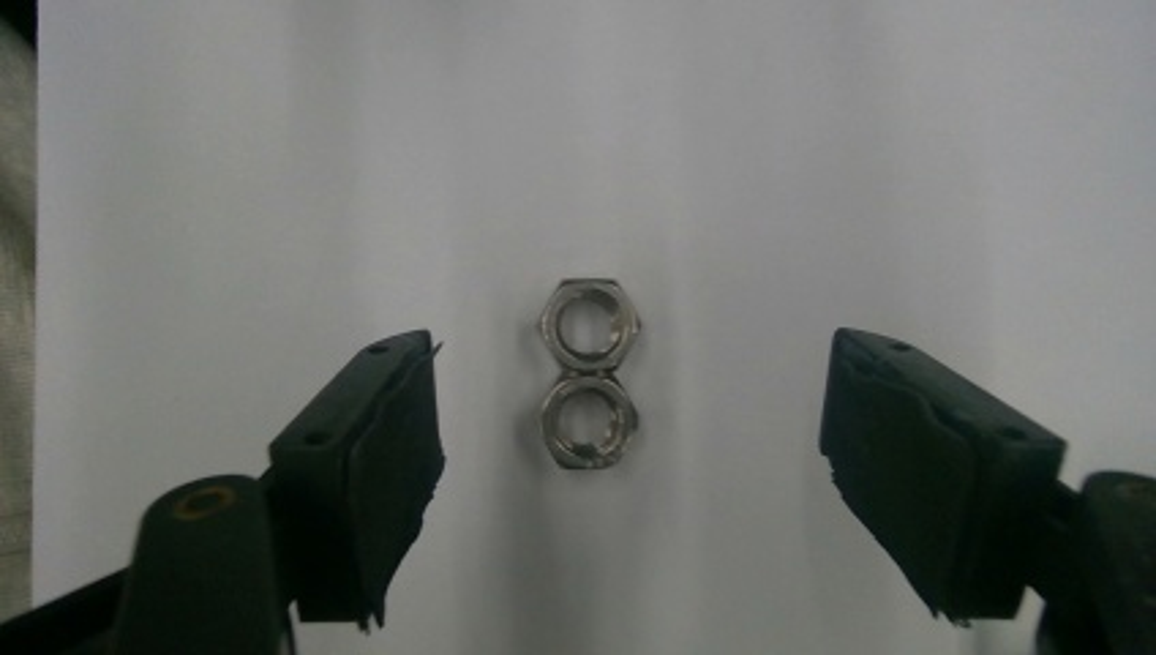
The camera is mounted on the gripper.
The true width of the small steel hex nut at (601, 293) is 21 millimeters.
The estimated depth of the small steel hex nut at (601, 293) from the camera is 131 millimeters.
